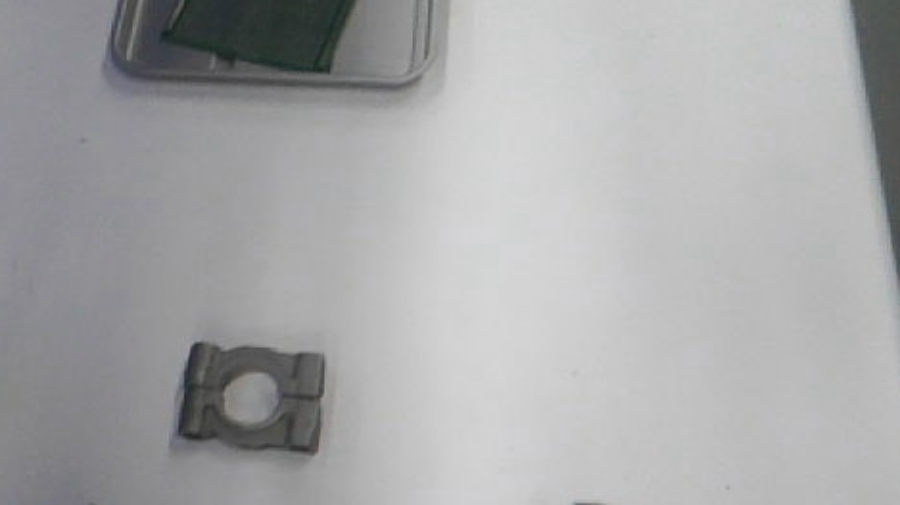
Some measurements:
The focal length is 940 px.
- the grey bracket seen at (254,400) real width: 52 millimetres.
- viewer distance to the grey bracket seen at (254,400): 360 millimetres.
